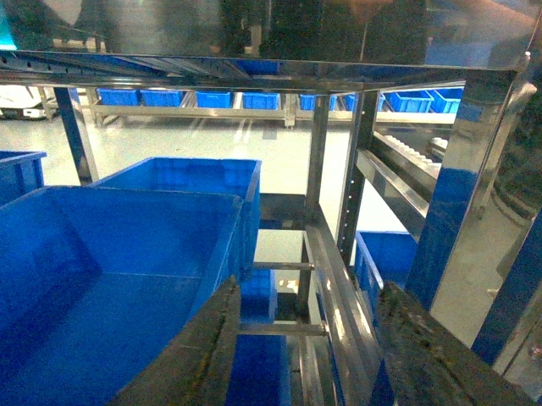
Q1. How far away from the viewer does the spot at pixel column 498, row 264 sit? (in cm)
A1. 18.8

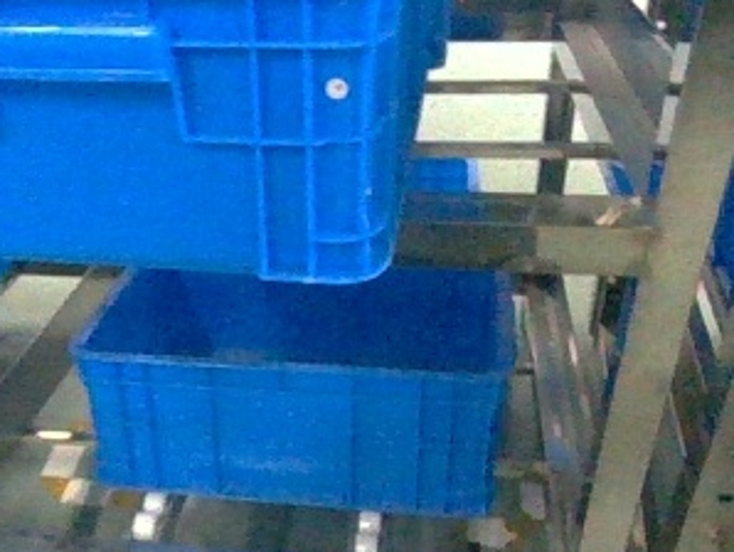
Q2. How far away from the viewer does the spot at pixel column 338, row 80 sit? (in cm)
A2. 50.5

